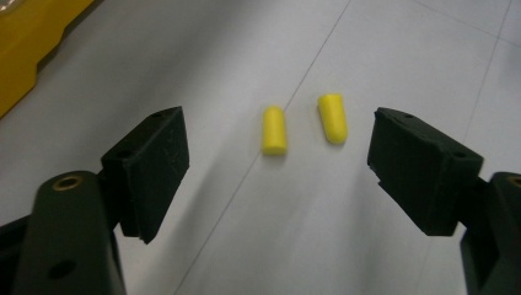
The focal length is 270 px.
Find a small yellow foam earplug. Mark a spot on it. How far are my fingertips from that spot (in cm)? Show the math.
Where the fingertips would meet: at (272, 136), depth ≈ 10.8 cm
Small yellow foam earplug: at (274, 124), depth ≈ 13.0 cm
Ahead = object depth - fingertip depth = 13.0 - 10.8 = 2.2 cm
Right of the fingertips ≈ 0.2 cm
Down from the fingertips ≈ -0.6 cm
Distance = sqrt(ahead^2 + right^2 + down^2) = sqrt(2.2^2 + 0.2^2 + (-0.6)^2) = 2.3 cm
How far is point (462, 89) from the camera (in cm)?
15.3
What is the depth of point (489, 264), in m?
0.062
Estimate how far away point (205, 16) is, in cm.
16.0
